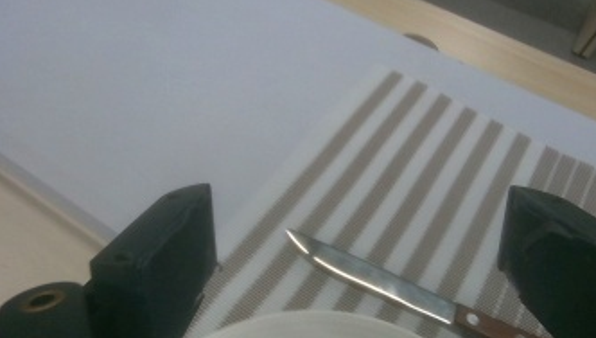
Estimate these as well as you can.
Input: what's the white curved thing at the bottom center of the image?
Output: the rim of a plate
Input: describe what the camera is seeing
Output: A wrist camera view between two dark gripper fingers shows a knife lying on a striped placemat, with the edge of a white plate at the bottom.
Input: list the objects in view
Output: A knife, a striped placemat, part of a white plate, a table and two dark gripper fingers.
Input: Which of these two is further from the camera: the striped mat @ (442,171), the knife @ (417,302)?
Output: The striped mat.
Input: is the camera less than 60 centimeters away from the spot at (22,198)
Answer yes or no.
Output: yes
